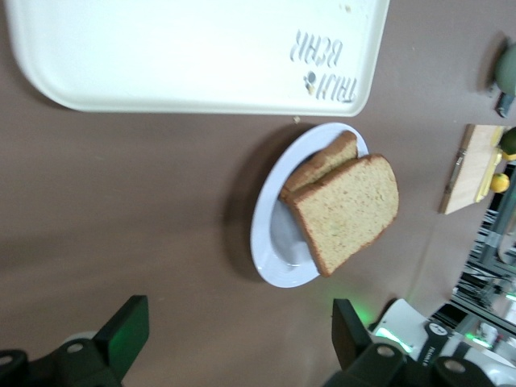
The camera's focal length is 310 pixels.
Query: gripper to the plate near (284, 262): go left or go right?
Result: right
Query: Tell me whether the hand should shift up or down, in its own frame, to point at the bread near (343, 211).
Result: up
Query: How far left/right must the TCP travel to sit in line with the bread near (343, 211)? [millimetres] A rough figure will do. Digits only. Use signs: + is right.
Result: +107
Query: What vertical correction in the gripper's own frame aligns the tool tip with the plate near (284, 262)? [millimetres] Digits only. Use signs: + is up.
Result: -41
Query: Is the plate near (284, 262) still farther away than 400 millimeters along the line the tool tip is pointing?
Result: No
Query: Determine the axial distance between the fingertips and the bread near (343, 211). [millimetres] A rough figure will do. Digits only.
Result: 206
